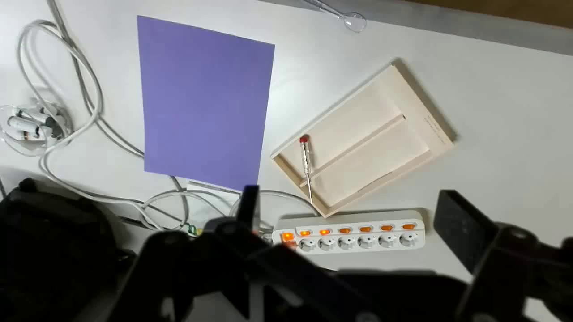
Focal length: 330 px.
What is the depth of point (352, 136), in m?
0.62
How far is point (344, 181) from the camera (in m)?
0.68
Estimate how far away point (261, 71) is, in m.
0.60
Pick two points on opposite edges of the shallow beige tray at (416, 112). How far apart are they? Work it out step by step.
Real size ≈ 18.9 cm
Edges: (334, 105), (390, 182)
Apparent size = √((390 − 334)² + (182 − 105)²) = 95 px
